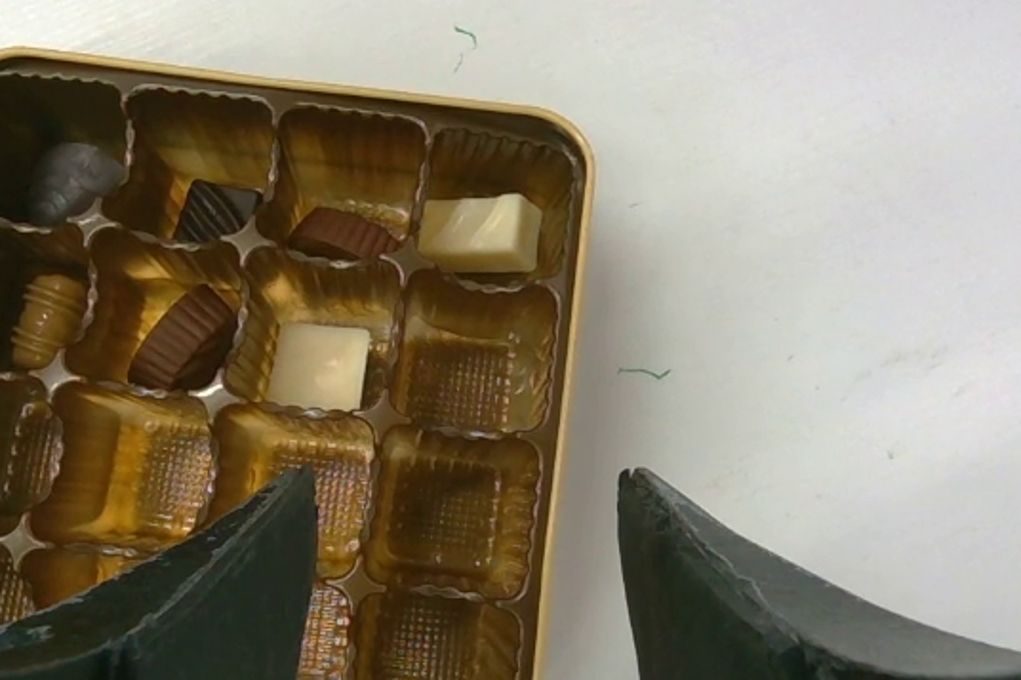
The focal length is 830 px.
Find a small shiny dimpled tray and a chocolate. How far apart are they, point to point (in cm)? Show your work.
Small shiny dimpled tray: at (239, 284), depth ≈ 24.0 cm
Chocolate: at (183, 349), depth ≈ 23.7 cm
Offset in the image plane ≈ 2.4 cm
Depth offset = 24.0 - 23.7 = 0.3 cm
Total distance = sqrt(offset in the image plane^2 + depth offset^2) = sqrt(2.4^2 + 0.3^2) = 2.4 cm
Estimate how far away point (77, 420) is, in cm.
22.3
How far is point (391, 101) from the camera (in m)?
0.227
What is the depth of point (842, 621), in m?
0.079
